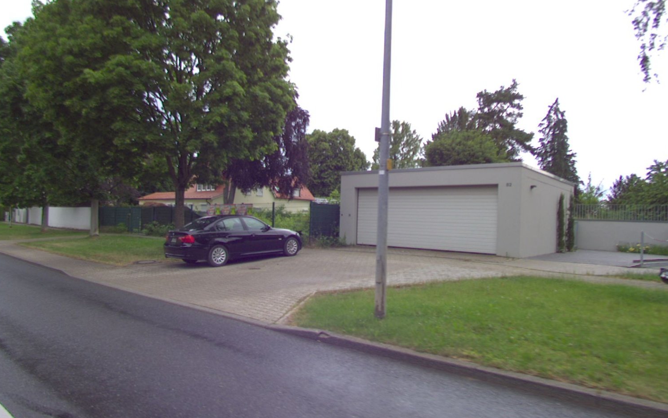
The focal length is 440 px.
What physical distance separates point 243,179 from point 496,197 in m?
30.9

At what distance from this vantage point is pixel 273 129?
16.0 meters

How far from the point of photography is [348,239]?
18.9 m

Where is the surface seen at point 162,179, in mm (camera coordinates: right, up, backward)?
(-6589, 1113, -16929)

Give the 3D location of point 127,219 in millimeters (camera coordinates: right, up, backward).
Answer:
(-14737, -744, -31294)

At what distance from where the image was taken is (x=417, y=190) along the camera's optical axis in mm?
17285

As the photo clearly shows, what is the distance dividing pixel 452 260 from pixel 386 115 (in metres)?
9.16

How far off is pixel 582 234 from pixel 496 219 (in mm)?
9746

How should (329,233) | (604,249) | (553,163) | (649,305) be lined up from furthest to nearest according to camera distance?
1. (553,163)
2. (604,249)
3. (329,233)
4. (649,305)

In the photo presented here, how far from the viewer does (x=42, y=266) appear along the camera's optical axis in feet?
46.6

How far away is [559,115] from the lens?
50.1 m

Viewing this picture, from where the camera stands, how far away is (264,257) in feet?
45.4

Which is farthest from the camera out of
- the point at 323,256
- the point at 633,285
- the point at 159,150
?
the point at 323,256

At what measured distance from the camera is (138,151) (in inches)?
547

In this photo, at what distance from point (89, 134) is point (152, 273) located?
633cm

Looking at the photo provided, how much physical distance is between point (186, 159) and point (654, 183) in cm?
4278

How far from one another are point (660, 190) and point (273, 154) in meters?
40.7

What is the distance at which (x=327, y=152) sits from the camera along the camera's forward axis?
70.0 meters

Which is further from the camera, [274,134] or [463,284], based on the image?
[274,134]

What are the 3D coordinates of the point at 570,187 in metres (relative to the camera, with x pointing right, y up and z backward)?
(10.80, 0.96, -20.56)

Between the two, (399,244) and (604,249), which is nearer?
(399,244)

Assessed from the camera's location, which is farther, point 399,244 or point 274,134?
point 399,244

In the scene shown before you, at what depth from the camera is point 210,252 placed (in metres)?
12.3
